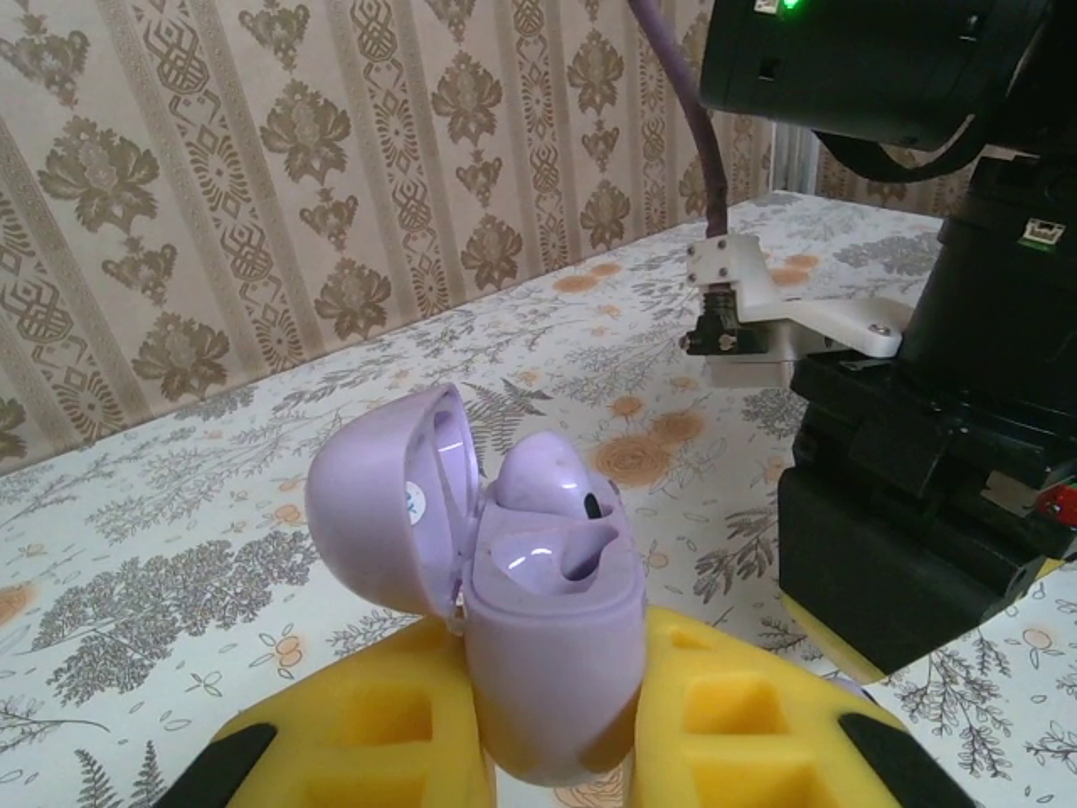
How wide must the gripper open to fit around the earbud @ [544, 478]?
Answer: 12 mm.
